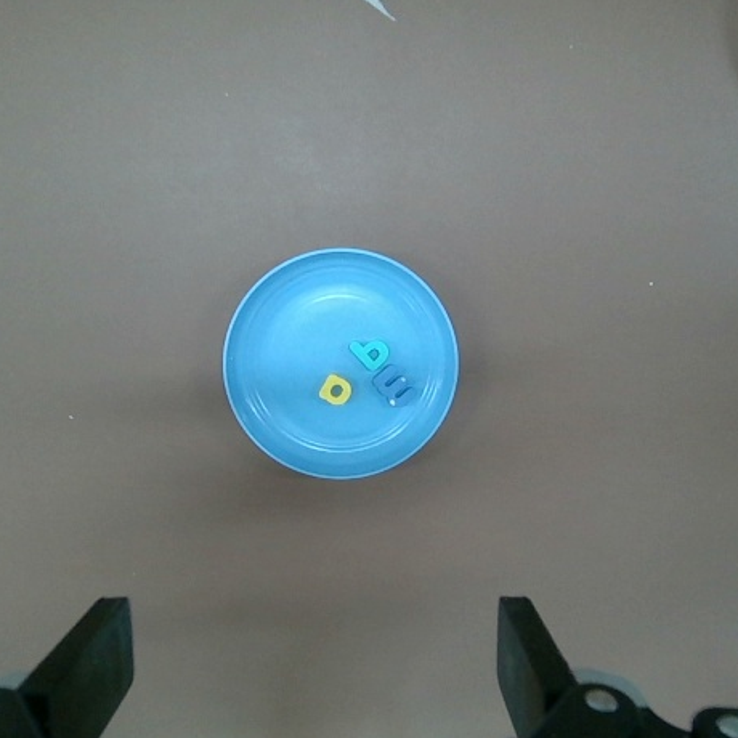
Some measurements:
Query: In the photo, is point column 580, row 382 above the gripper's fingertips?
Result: Yes.
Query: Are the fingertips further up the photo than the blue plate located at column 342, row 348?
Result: No.
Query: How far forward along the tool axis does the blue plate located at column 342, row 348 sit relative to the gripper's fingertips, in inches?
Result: 15.1 in more.
